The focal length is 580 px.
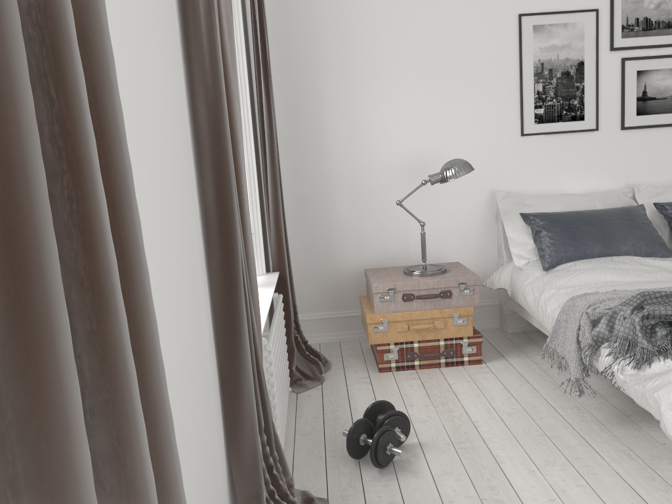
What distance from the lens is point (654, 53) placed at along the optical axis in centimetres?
401

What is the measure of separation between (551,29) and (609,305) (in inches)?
86.9

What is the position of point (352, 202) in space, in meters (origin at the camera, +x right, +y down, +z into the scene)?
(0.11, -0.35, 4.08)

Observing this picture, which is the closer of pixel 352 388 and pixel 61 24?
pixel 61 24

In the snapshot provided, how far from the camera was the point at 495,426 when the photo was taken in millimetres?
2763

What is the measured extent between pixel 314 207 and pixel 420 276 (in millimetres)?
960

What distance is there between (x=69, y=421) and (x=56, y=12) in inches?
10.5

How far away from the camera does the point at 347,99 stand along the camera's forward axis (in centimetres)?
397

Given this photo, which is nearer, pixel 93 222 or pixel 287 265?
pixel 93 222

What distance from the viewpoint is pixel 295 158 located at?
402cm

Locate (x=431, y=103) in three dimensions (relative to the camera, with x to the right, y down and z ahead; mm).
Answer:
(656, -1022, 4000)

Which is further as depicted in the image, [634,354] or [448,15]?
[448,15]

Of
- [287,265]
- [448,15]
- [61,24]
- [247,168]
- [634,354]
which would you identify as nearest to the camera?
[61,24]

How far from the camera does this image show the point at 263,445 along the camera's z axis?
1.94 metres

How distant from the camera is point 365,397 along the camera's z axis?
320cm

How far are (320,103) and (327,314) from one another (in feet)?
4.86

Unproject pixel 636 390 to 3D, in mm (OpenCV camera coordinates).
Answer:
(1135, 524, 2196)

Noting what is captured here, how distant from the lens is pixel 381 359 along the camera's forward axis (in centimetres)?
353

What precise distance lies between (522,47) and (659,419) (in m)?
2.76

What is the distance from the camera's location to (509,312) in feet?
13.2

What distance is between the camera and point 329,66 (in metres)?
3.93

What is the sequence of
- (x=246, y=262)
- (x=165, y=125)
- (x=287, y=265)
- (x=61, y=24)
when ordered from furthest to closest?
(x=287, y=265)
(x=246, y=262)
(x=165, y=125)
(x=61, y=24)

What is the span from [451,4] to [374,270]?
1861mm
